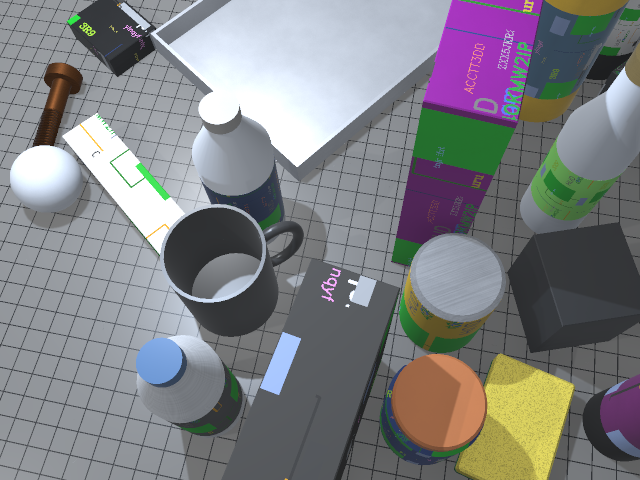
From where the picture was taken, the box near x=114, y=34 is about 68.8cm away.
Measured from the camera, the bottle near x=189, y=385 is 41.5cm away.
Out of the point at x=304, y=284 and the point at x=262, y=140, closest to the camera is the point at x=304, y=284.
Weighing the point at x=255, y=390 against the point at x=375, y=319 for camera distance, the nearer is the point at x=375, y=319.
The z-distance from the camera to the point at x=482, y=247 is 48.3cm.
The segment joining the point at x=128, y=159 and the bottle near x=189, y=385 has a length of 28.5cm.
The photo places the point at x=14, y=226 at a depth of 62.8cm.
The camera sees the point at x=128, y=159 at a depth of 61.2cm.
